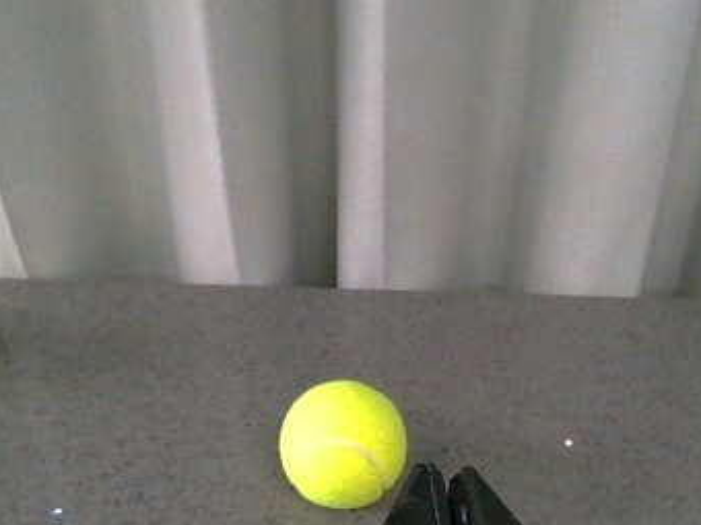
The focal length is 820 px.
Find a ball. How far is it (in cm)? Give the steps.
Pixel: (343, 433)
Edges: (342, 381), (342, 509)
Apparent size = 509 − 381 = 128 px
True size ≈ 6.7 cm
Distance = focal length × true size / apparent size = 820 × 6.7 / 128 = 42.9 cm
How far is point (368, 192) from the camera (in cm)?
59.2
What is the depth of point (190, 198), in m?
0.620
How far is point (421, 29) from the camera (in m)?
0.528
